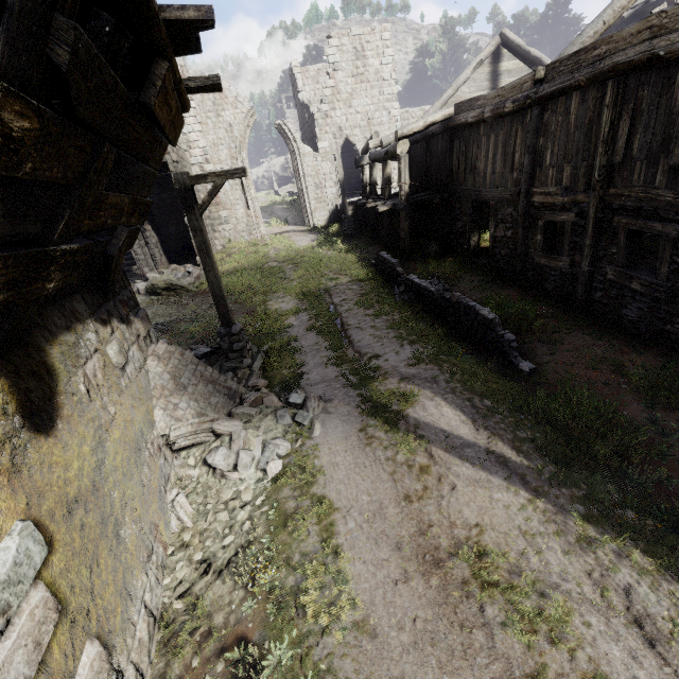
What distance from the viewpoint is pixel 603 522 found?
4.18m

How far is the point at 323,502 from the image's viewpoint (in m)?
4.96

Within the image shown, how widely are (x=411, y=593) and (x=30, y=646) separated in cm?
337

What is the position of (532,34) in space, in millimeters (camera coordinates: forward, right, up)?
(58500, 33180, 52559)

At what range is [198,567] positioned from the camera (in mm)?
4605

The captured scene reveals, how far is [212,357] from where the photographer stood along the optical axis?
8.65m

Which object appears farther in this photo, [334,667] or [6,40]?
[334,667]

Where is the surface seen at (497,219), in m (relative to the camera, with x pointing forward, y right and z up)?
(11.79, 5.47, 4.18)

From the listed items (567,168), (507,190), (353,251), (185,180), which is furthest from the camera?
(353,251)

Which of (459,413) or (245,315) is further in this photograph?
(245,315)

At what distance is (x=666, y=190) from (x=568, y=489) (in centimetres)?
619

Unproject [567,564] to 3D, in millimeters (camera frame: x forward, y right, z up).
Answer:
(3830, 2567, -2543)

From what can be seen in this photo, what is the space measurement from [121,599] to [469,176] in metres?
14.8

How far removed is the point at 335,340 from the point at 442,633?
6828 millimetres

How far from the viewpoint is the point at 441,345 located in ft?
27.6

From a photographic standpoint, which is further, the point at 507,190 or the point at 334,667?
the point at 507,190

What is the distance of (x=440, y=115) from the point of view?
43.0 feet

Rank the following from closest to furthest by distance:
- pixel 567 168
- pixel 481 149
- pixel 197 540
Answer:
1. pixel 197 540
2. pixel 567 168
3. pixel 481 149

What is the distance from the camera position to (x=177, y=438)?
19.3 feet

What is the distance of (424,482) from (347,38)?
2660 cm

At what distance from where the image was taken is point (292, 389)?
7574 millimetres

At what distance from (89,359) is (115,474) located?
1.45 m

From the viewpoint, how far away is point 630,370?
6688 mm
